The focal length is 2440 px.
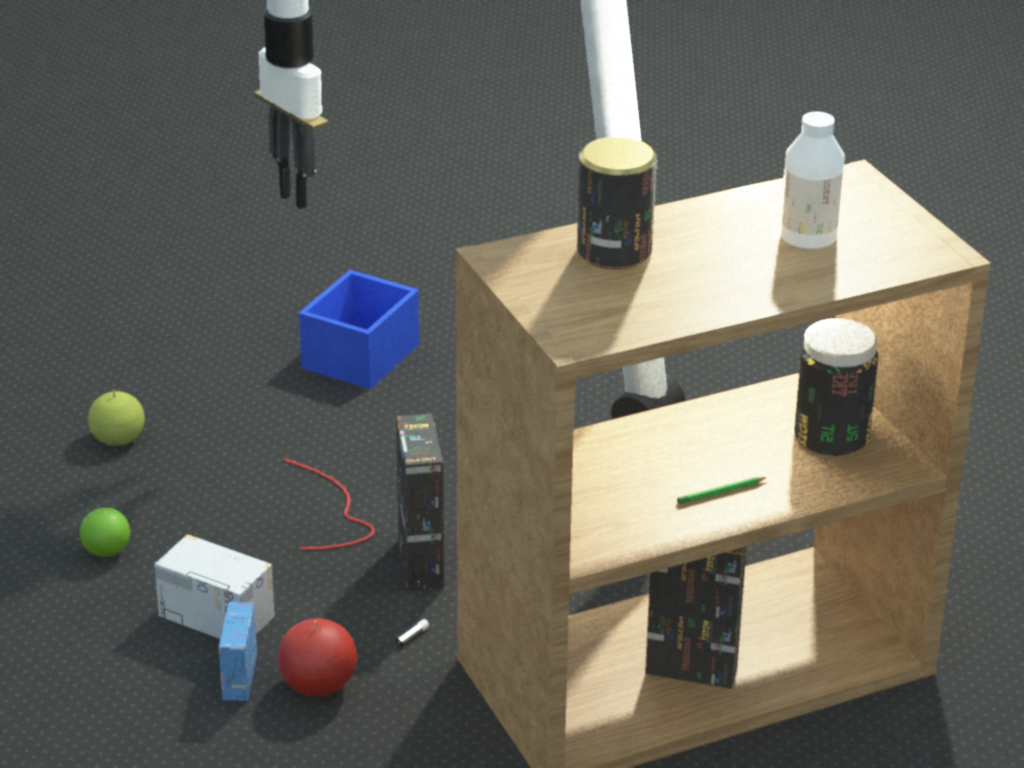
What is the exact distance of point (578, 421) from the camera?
3.064 metres

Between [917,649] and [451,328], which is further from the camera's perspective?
[451,328]

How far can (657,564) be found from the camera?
2.393 metres

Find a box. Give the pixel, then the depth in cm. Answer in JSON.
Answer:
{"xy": [697, 619], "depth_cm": 256.5}

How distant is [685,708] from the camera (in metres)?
2.577

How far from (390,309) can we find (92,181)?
681mm

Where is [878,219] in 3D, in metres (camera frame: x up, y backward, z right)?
(0.165, -2.446, 0.368)

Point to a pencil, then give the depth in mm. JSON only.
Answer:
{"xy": [719, 490], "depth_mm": 2470}

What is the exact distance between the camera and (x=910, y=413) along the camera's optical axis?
8.349 feet

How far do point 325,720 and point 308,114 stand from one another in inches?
28.15

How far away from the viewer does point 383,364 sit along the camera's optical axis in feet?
10.290

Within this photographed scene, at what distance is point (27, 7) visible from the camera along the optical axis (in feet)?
13.442

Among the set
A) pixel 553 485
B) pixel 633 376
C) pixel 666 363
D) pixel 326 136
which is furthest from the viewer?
pixel 326 136

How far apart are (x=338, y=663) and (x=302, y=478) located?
0.425 m

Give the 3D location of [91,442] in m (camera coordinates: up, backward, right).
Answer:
(-0.072, -3.016, -0.521)

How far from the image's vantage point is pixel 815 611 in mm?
2718

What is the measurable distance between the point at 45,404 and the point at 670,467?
94.9cm

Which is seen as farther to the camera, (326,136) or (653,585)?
(326,136)

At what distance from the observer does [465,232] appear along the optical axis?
3.466 meters
